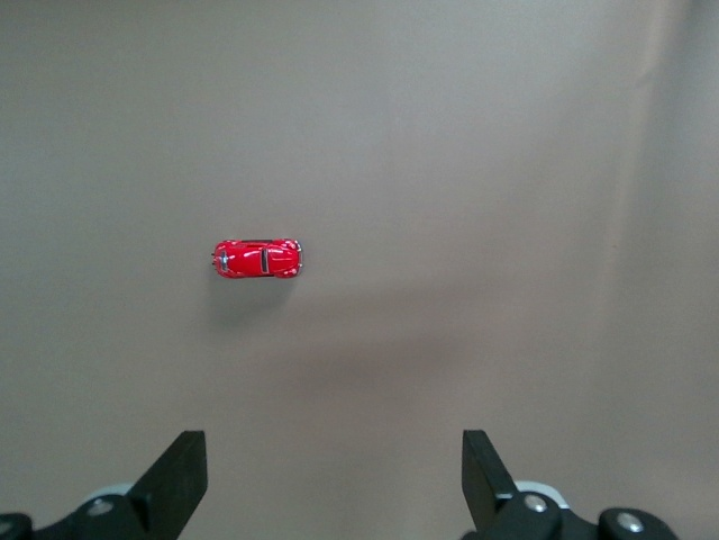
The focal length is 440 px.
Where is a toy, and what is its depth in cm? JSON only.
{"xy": [238, 259], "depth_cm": 50.4}
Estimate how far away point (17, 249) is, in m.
0.55
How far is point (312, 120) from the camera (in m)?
0.53
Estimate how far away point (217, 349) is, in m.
0.57
